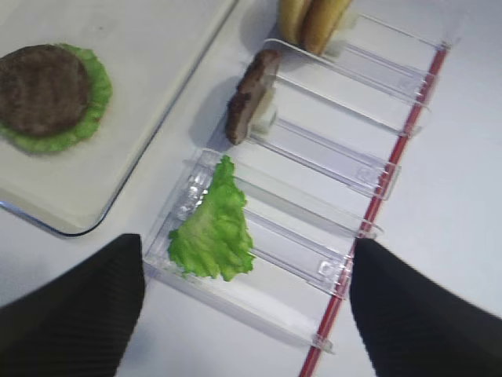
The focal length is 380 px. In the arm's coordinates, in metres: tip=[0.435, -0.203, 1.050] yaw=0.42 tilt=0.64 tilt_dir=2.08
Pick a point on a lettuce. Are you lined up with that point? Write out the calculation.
Lettuce: pixel (213, 228)
Where the gripper would land if it went straight down: (267, 271)
Gap right in the picture ≈ -0.040 m
Gap up in the picture ≈ 0.032 m
Picture right, in the arm's axes = (cos(yaw), sin(yaw)) = (cos(0.42), sin(0.42)) = (0.913, 0.408)
Picture up, in the arm's axes = (-sin(yaw), cos(yaw)) = (-0.408, 0.913)
Move = gap right × picture right + gap up × picture up = -0.040 × (0.913, 0.408) + 0.032 × (-0.408, 0.913) = (-0.050, 0.013) m
Goal = tip + move = (0.435, -0.203) + (-0.050, 0.013) = (0.385, -0.190) m
Distance to move = √((-0.050)² + 0.013²) = 0.052 m
Lined up (within 0.02 m)? 0.052 ≥ 0.02, so no
